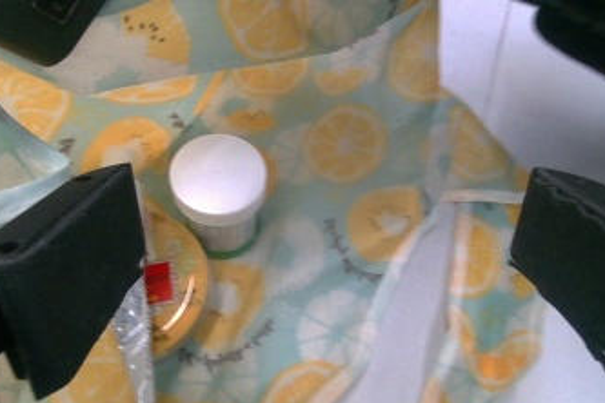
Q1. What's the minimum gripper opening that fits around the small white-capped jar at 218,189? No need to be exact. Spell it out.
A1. Four centimetres

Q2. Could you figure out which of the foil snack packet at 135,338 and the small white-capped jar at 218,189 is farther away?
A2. The small white-capped jar

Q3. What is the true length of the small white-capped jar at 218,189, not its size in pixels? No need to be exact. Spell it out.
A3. Six centimetres

